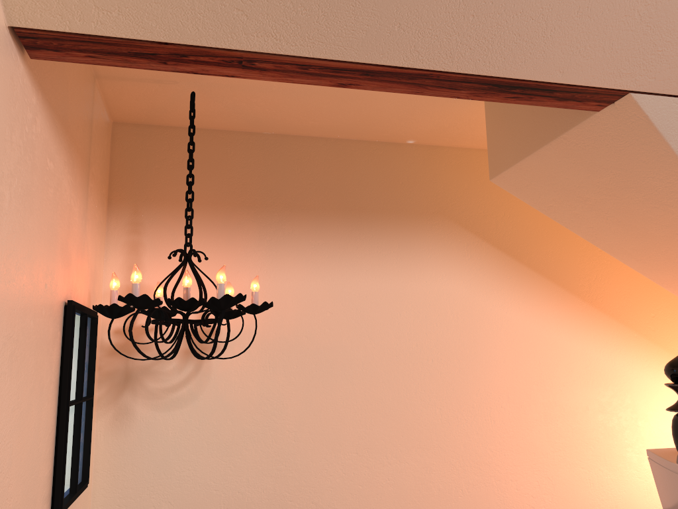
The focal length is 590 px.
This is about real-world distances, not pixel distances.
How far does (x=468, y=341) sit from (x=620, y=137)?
1.28 m

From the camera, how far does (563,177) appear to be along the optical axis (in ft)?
6.78

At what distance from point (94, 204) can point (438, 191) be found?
5.16 feet

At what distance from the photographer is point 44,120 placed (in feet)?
5.04

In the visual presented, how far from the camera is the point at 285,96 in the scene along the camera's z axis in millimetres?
2383

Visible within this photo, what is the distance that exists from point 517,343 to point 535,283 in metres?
0.32

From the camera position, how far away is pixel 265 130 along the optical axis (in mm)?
2718

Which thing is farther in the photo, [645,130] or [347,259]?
[347,259]

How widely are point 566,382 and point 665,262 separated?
860mm

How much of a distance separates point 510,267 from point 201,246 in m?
1.48

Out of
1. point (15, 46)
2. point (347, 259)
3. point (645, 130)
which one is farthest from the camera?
point (347, 259)

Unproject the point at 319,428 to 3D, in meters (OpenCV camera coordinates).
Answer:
(-0.09, 0.66, 2.57)

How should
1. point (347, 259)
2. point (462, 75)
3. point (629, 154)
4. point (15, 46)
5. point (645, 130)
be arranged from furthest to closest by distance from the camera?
point (347, 259) > point (629, 154) > point (645, 130) > point (462, 75) > point (15, 46)

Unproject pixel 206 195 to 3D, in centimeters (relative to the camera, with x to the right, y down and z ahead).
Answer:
(-59, -37, 262)

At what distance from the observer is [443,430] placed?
2.70m

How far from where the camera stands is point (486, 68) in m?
1.47

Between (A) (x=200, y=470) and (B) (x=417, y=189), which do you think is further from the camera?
(B) (x=417, y=189)

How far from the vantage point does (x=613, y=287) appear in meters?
3.01

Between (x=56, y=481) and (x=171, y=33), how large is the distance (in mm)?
1297

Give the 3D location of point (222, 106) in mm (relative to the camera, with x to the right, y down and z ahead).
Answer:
(-488, -720, 2464)

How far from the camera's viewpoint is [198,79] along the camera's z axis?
2.23 meters

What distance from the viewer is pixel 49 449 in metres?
1.67

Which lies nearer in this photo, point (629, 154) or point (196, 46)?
point (196, 46)
